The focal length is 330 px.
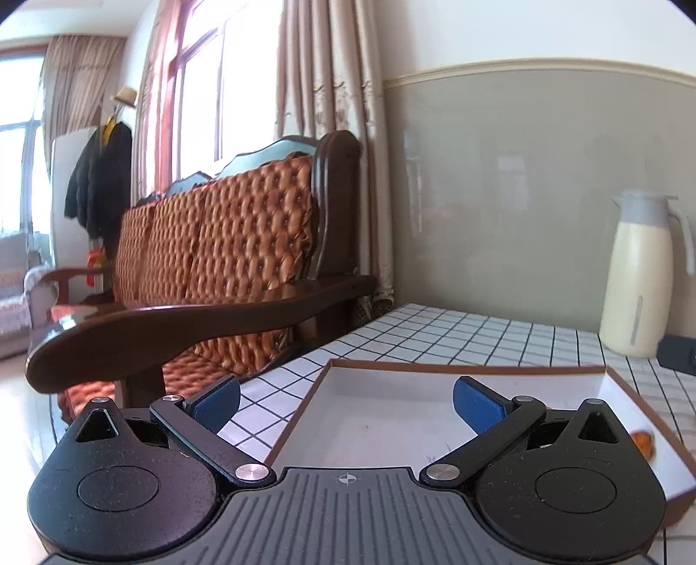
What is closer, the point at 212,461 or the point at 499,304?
the point at 212,461

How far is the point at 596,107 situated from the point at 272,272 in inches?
30.91

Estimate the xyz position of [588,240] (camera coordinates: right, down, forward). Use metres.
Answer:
(0.470, -0.118, 0.500)

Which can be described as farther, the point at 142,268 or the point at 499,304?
the point at 142,268

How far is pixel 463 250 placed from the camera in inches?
26.55

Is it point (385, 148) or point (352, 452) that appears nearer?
point (352, 452)

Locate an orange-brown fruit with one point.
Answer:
(644, 441)

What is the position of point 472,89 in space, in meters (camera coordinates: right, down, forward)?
(0.276, -0.468, 0.569)

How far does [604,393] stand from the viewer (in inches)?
10.71

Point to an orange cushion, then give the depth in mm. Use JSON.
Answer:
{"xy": [209, 278], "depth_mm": 857}

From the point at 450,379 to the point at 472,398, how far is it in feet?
0.728

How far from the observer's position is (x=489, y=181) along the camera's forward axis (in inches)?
23.80

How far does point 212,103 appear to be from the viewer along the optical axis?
4.189 feet

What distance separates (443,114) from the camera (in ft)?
2.051

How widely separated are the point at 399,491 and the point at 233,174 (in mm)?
1004

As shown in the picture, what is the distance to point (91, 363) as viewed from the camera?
0.891 ft

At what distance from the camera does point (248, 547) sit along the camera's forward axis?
4.0cm

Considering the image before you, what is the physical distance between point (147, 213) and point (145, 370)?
127.4cm

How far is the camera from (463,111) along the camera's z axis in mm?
596
